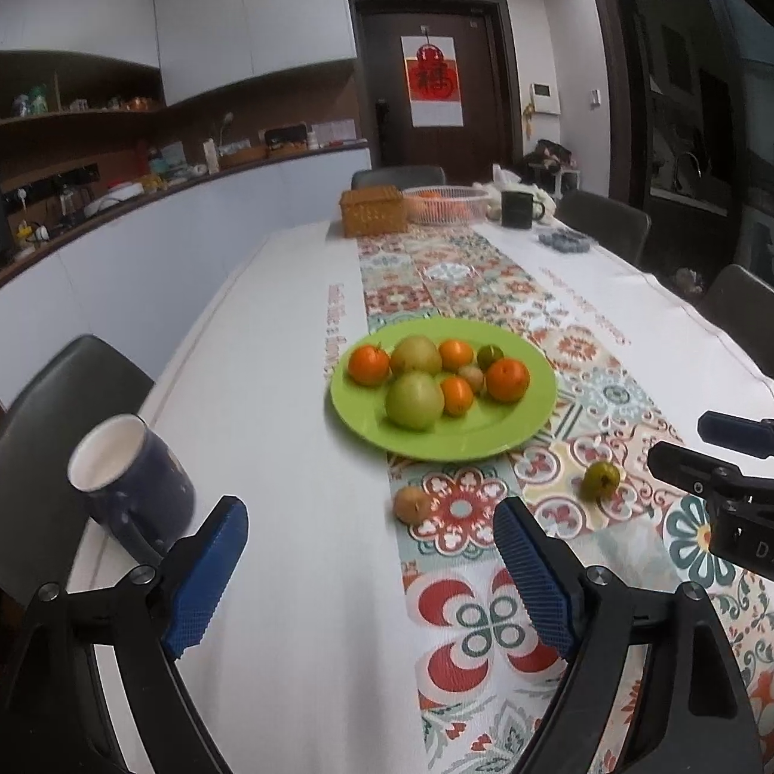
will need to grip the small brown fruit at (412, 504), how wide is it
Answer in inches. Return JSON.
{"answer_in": 1.1}
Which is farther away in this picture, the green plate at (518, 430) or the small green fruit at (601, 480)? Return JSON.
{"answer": "green plate"}
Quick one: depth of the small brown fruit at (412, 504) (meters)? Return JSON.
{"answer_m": 0.240}
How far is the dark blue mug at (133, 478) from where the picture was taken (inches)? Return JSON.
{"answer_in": 8.3}
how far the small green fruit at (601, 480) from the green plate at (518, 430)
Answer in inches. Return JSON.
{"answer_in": 3.2}
